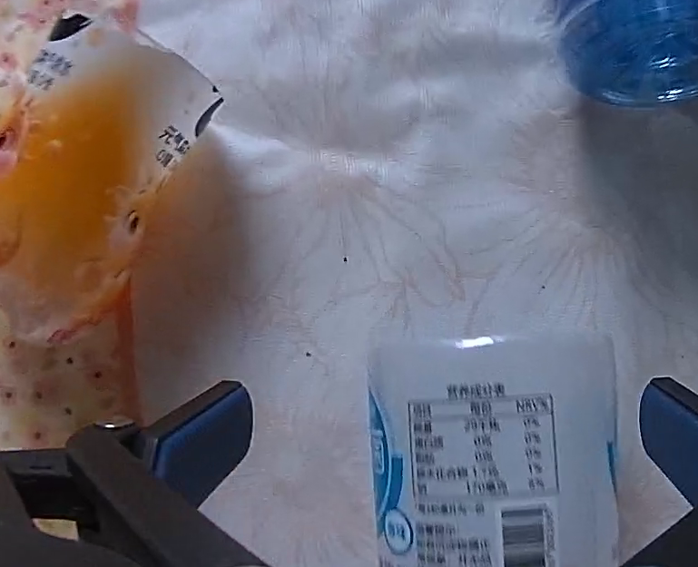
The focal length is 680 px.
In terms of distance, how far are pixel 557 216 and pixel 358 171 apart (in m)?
0.063

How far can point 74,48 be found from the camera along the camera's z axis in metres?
0.161

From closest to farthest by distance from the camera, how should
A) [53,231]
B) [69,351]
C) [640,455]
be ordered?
[53,231]
[640,455]
[69,351]

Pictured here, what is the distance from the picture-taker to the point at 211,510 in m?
0.197

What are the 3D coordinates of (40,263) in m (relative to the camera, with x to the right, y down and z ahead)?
(-0.078, -0.004, 0.159)

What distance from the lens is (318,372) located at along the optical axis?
20.1 centimetres

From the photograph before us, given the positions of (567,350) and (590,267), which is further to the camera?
(590,267)

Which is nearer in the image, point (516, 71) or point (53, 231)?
point (53, 231)

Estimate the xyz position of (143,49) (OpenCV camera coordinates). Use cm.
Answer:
(-5.4, -5.9, 16.2)

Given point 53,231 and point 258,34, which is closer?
point 53,231

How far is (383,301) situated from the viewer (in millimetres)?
202

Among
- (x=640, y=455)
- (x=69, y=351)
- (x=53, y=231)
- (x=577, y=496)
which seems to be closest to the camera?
(x=577, y=496)

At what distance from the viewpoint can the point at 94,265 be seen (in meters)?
0.169

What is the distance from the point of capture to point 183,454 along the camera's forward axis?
11.9cm

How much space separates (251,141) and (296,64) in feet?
0.096

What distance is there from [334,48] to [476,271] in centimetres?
8.6

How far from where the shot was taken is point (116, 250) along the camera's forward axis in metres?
0.175

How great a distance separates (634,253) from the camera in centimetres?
19.7

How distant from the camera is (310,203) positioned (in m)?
0.208

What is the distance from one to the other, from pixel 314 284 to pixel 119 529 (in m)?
0.131

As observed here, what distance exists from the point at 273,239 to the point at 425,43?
0.265 ft

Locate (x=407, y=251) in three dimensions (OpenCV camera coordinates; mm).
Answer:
(17, -9, 203)

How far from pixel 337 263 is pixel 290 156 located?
0.123ft
